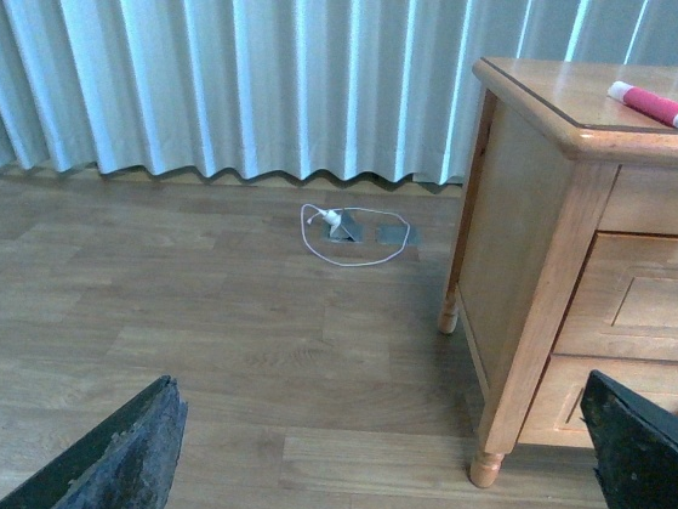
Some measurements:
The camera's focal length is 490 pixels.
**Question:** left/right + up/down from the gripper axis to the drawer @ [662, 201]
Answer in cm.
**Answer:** 28.9 centimetres to the right, 7.2 centimetres down

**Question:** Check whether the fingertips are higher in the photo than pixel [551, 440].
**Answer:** yes

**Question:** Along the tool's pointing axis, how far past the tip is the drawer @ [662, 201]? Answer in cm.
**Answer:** about 33.6 centimetres

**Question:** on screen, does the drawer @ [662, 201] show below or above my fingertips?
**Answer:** above

